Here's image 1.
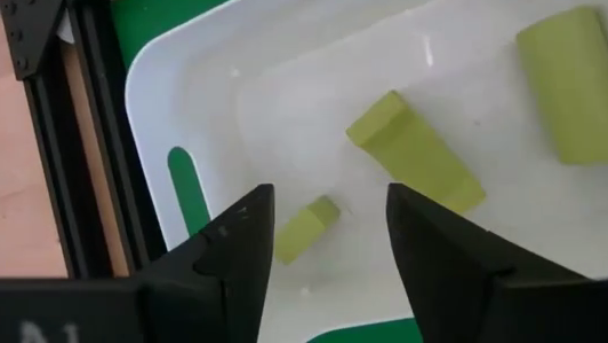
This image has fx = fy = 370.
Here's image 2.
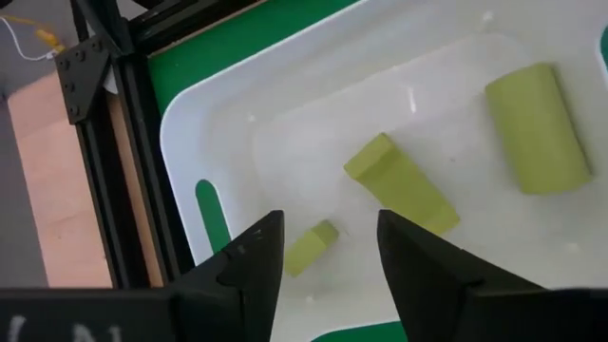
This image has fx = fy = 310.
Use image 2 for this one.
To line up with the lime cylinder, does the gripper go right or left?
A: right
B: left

A

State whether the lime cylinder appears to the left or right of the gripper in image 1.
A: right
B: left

A

